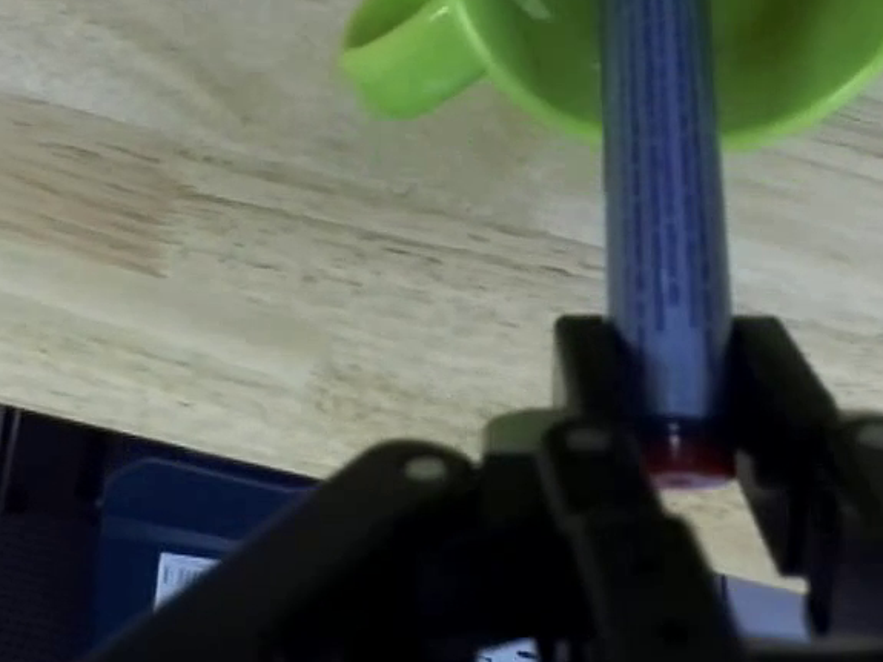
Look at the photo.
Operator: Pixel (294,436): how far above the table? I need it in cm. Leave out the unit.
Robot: 0.0
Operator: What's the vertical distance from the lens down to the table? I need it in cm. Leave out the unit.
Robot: 27.7
